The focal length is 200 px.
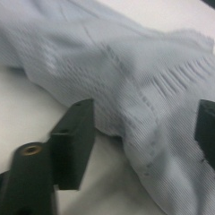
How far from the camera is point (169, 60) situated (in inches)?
4.80

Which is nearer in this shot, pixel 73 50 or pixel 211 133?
pixel 211 133

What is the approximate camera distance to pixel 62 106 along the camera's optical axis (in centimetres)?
17.4

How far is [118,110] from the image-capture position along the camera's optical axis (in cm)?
12.4

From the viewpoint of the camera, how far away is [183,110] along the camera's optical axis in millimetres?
111

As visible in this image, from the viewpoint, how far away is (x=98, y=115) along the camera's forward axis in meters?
0.13

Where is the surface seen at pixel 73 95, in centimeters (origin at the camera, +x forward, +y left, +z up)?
(13.6, 2.2, 0.8)

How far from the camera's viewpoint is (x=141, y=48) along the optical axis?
12.3cm

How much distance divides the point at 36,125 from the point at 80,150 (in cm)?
9.6

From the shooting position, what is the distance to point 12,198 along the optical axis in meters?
0.05

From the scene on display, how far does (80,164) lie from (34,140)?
0.09 meters

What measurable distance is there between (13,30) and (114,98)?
0.08m

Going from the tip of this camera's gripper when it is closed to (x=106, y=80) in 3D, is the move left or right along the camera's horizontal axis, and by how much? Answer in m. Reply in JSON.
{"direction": "left", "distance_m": 0.022}

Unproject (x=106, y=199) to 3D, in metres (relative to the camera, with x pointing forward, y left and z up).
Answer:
(0.139, 0.001, -0.066)

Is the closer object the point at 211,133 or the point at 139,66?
the point at 211,133

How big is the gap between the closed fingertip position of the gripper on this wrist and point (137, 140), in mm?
13

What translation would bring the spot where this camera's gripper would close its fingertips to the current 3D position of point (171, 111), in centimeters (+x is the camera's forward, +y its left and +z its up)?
(0.6, -1.8, 0.5)

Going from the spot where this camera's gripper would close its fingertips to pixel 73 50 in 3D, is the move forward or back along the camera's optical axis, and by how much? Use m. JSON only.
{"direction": "forward", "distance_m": 0.022}

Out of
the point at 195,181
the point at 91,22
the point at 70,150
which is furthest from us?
the point at 91,22

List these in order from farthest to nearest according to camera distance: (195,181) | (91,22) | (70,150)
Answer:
(91,22)
(195,181)
(70,150)

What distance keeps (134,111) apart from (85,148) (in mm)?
46

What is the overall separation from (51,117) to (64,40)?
0.07 m

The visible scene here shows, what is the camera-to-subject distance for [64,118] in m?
0.08

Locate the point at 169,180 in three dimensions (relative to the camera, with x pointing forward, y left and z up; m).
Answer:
(0.115, -0.038, -0.044)

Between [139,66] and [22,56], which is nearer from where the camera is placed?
[139,66]

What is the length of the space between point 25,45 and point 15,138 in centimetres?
6.8

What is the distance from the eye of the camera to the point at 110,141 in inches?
6.45
